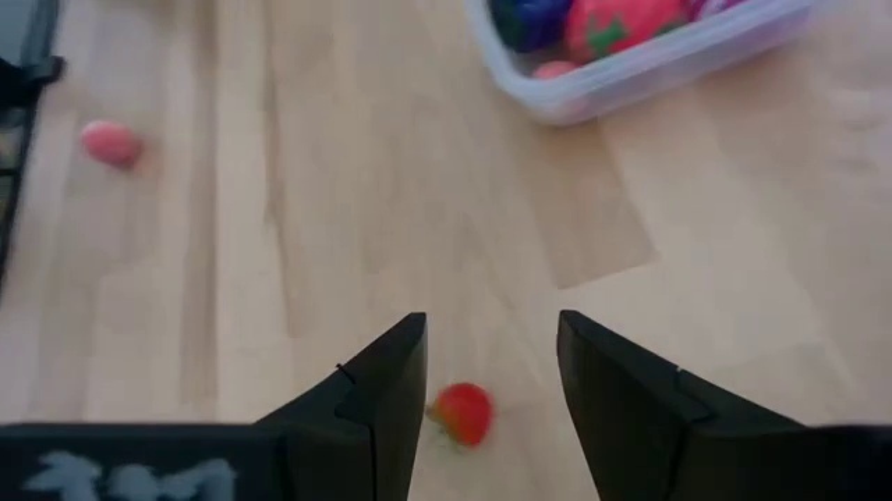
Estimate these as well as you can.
Distance and direction, both horizontal and vertical, from the gripper's aim to the strawberry at column 460, row 411? A rough figure will do. Say it as you would aloud.
One centimetre left, then seven centimetres down
i need the depth for the strawberry at column 460, row 411
A rough figure will do. Say it as you would aloud.
Nineteen centimetres
